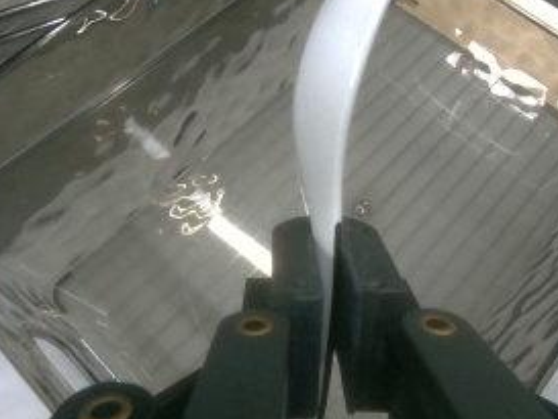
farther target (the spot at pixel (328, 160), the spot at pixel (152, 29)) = the spot at pixel (152, 29)
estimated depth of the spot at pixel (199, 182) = 21.7 centimetres
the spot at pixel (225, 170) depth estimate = 22.0 centimetres
